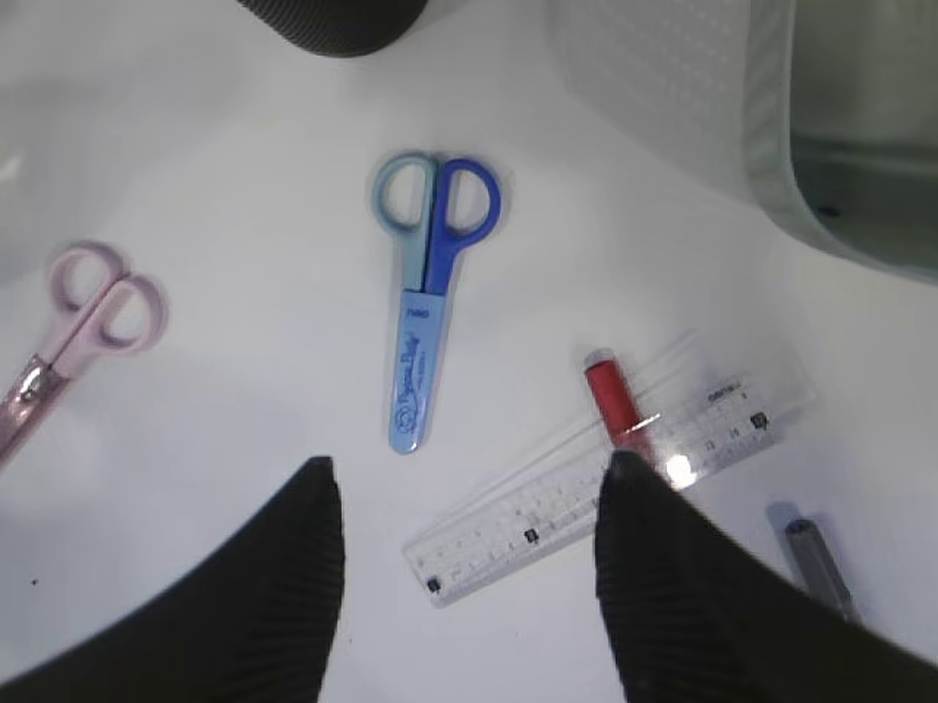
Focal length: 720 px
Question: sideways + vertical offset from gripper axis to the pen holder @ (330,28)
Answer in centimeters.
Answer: To line the gripper up with the pen holder @ (330,28) in its own frame, it should move 4.6 centimeters to the left and 6.2 centimeters up.

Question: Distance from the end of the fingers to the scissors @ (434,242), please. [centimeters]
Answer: Straight-line range from the fingertips to the scissors @ (434,242): 17.9 centimeters.

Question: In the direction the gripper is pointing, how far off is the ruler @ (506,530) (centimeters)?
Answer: The gripper's remaining advance to be level with the ruler @ (506,530) is 13.6 centimeters.

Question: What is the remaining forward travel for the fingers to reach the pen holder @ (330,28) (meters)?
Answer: The axial distance from the jaws to the pen holder @ (330,28) is 0.187 meters.

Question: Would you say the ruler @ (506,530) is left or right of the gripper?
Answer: The lateral correction needed for the ruler @ (506,530) is to the right.

